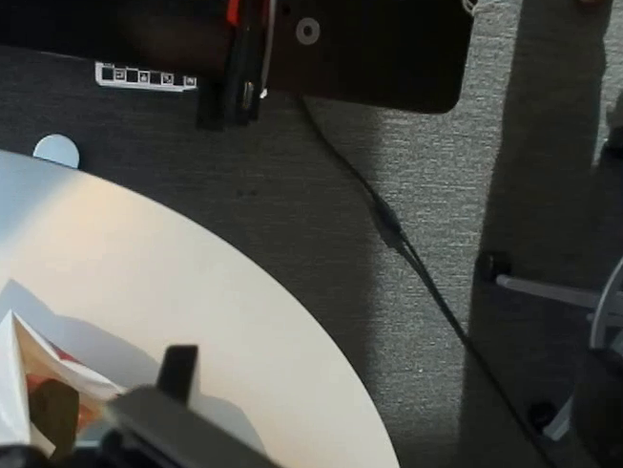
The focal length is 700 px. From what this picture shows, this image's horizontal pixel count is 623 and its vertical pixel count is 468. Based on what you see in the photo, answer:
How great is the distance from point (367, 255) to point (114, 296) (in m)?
0.92

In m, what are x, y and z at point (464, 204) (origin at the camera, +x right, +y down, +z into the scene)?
(0.320, -0.060, 1.515)

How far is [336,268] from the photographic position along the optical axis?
144.4 cm

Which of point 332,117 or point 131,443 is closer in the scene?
point 131,443

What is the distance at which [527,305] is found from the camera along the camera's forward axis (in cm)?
160.6

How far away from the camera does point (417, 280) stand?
1508mm

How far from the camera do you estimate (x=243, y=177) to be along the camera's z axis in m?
1.35

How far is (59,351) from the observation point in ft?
1.83

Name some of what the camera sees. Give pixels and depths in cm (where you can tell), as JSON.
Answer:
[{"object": "floor cable", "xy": [436, 287]}, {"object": "black mounting platform", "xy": [369, 39], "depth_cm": 55.9}]

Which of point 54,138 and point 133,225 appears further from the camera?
point 54,138

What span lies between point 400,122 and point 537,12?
0.37 metres

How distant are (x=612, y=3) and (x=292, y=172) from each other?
782mm

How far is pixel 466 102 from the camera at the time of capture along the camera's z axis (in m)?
1.48

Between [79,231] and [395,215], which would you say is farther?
[395,215]

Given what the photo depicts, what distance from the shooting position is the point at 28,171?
1.792 ft

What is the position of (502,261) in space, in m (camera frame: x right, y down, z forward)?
(0.403, 0.060, 1.527)

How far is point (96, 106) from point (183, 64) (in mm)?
790

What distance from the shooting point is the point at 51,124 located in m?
1.22
